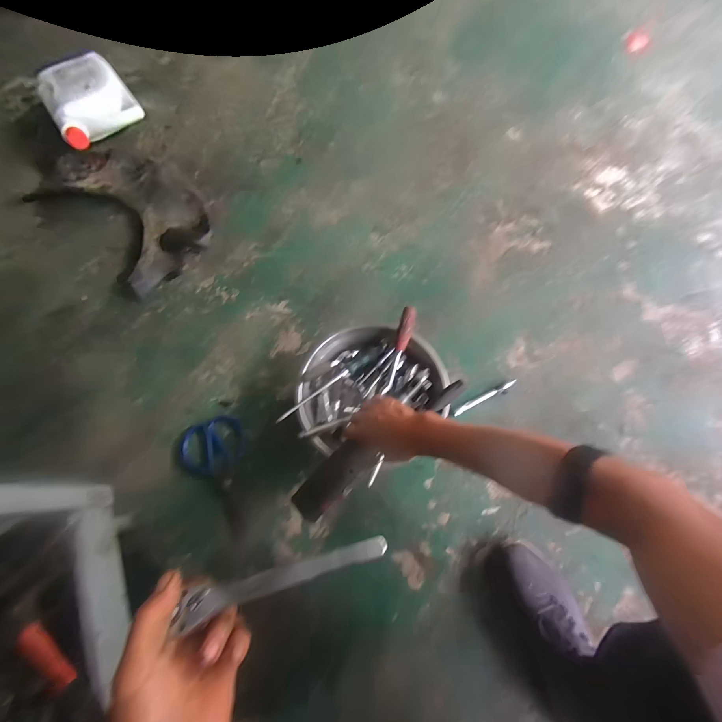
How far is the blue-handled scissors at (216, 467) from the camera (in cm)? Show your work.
Opposite edges: (234, 417), (235, 539)
Actual size parallel to the image plane ≈ 22.8 cm
Size in pixels = √((235 − 234)² + (539 − 417)²) = 122 px
Focal length ≈ 300 px
Depth = focal length × actual size / size in pixels = 300 × 22.8 / 122 = 56.1 cm
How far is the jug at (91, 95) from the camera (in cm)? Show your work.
Opposite edges: (66, 59), (110, 136)
Actual size parallel to the image plane ≈ 25.7 cm
Size in pixels = √((110 − 66)² + (136 − 59)²) = 89 px
Depth = focal length × actual size / size in pixels = 300 × 25.7 / 89 = 86.6 cm
